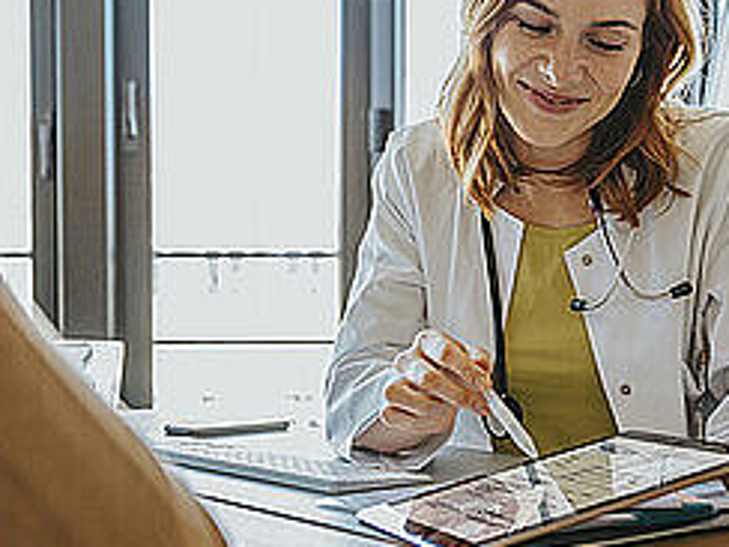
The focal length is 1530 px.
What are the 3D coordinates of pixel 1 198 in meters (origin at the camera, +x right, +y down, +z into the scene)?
(-0.86, -0.18, 3.60)

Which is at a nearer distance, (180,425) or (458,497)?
(458,497)

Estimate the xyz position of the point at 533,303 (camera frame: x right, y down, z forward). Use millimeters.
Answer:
(176, 30, 1626)

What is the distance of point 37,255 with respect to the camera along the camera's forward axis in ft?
11.8

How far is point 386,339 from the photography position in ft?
5.37

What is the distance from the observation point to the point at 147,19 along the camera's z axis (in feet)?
11.7

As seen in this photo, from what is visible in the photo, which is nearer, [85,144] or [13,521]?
[13,521]

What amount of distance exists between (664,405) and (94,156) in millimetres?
2238

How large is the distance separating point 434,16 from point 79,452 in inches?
117

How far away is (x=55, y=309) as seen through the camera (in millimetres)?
3577

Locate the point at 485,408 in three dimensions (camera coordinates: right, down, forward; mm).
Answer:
(100, 111, 1293)

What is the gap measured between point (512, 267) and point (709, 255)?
203mm

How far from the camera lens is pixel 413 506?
108 centimetres

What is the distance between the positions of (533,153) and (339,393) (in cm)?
37

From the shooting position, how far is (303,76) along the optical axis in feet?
11.8

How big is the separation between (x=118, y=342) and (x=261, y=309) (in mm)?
349

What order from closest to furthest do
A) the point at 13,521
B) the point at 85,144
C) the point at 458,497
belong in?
the point at 13,521, the point at 458,497, the point at 85,144

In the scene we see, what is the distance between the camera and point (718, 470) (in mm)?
1006

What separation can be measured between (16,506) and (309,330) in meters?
3.17

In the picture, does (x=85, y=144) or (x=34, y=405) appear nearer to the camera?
(x=34, y=405)

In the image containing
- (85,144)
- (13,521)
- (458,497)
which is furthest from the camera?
(85,144)

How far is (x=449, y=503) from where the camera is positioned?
1077mm

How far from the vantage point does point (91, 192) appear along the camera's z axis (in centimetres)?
355
